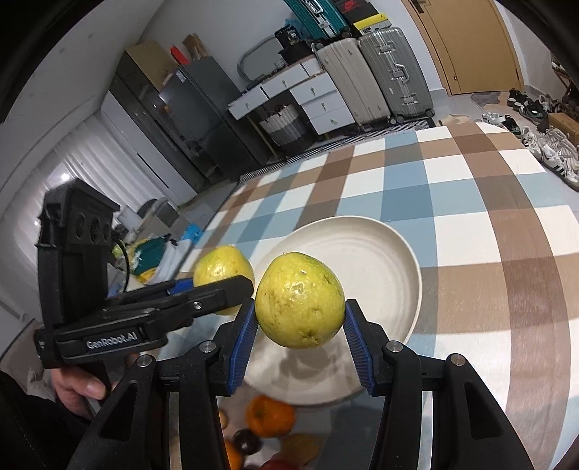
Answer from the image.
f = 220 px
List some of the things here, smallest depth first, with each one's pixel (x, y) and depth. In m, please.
white round plate: [374, 266], 0.207 m
silver suitcase: [344, 62], 1.180 m
gray refrigerator: [199, 93], 1.650 m

